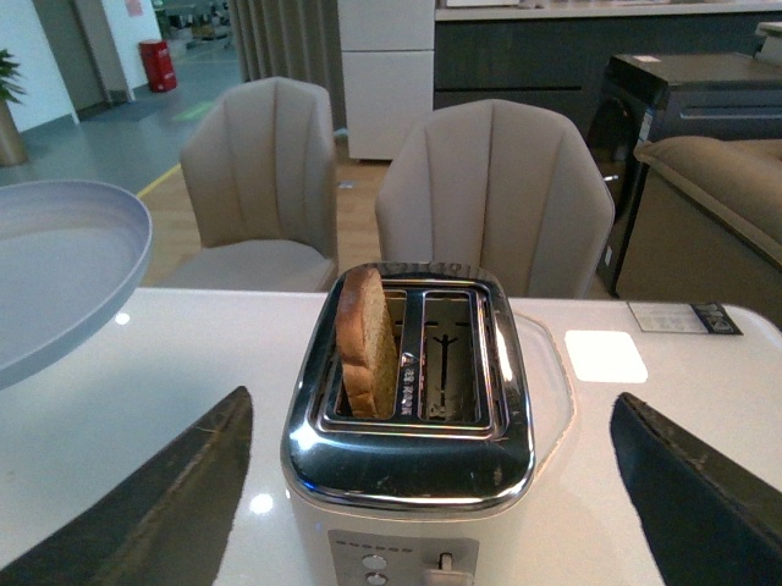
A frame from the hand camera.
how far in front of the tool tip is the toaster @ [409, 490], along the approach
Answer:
0.099 m
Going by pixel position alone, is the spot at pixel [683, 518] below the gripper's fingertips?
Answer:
yes
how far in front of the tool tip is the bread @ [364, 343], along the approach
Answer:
0.190 m
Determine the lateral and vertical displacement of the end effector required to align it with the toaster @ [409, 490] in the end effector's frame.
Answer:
0.002 m right and 0.150 m down
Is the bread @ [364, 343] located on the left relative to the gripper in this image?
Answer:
yes
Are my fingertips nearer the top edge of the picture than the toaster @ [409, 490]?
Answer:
yes
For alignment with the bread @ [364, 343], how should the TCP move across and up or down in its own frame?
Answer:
0.026 m left and 0.119 m down
